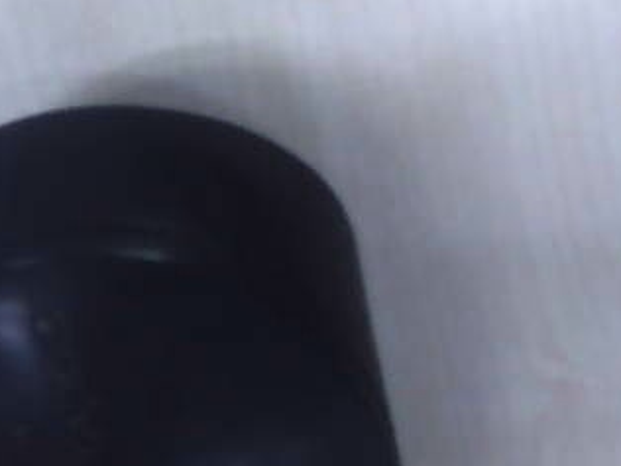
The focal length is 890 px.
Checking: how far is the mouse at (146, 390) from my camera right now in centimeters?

9.9

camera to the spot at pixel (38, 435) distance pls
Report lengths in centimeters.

10.1

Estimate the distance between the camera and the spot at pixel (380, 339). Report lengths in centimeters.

13.3

